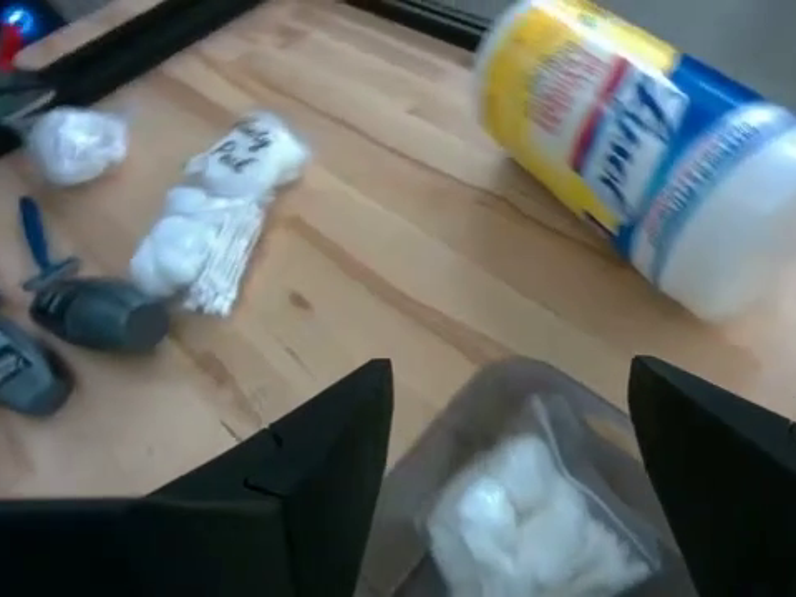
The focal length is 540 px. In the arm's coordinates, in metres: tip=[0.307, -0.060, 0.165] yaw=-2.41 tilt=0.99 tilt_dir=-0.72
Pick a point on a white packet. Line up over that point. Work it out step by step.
White packet: pixel (528, 509)
Where the gripper would land: (554, 535)
Gap right in the image ≈ -0.010 m
Gap up in the image ≈ 0.009 m
Image right, in the arm's axes = (cos(yaw), sin(yaw)) = (cos(-2.41), sin(-2.41)) = (-0.744, -0.668)
Image up, in the arm's axes = (-sin(yaw), cos(yaw)) = (0.668, -0.744)
Move = gap right × image right + gap up × image up = -0.010 × (-0.744, -0.668) + 0.009 × (0.668, -0.744) = (0.013, 0.000) m
New position = tip + move = (0.307, -0.060) + (0.013, 0.000) = (0.320, -0.060) m
Length of the move = √(0.013² + 0.000²) = 0.013 m
Lined up before the move (within 0.02 m)? 0.013 < 0.02, so yes
